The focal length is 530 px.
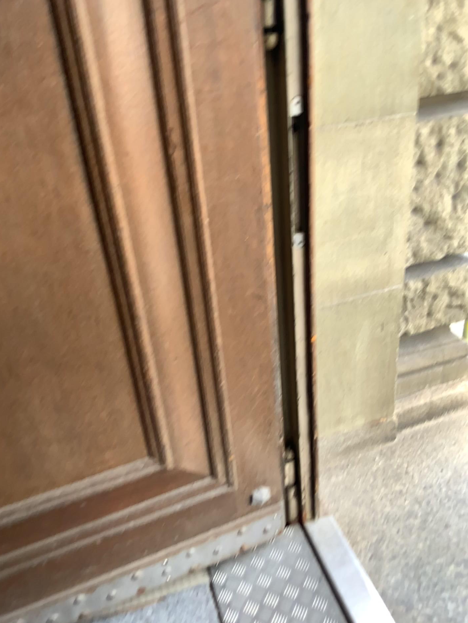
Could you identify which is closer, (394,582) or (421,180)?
(394,582)

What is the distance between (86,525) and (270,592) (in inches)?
22.1

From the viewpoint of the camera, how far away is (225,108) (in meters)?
1.00

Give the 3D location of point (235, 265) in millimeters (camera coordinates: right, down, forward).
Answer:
(3, -102, 1155)

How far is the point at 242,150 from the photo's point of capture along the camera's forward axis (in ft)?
3.46

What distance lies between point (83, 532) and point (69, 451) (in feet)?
0.84

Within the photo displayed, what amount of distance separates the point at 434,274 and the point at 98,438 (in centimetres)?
121

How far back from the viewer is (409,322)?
180 centimetres

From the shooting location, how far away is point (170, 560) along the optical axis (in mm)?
1451

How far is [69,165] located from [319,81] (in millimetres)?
646

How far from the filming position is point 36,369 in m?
1.07

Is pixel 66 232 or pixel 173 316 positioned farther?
pixel 173 316

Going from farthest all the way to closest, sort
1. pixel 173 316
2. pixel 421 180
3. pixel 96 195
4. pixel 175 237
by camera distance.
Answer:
1. pixel 421 180
2. pixel 173 316
3. pixel 175 237
4. pixel 96 195

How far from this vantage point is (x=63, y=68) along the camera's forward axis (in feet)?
2.85

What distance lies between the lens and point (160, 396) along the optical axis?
3.95 feet

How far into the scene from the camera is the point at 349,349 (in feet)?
5.45

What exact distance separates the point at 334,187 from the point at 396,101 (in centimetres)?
27

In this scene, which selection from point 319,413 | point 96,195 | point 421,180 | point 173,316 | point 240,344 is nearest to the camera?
point 96,195

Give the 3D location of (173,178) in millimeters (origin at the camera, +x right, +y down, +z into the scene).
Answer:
(-118, -260, 1022)

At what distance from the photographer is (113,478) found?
126 centimetres

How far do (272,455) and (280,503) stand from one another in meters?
0.21

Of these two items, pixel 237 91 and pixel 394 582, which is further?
pixel 394 582

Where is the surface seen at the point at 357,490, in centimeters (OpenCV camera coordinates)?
(40, 59, 173)
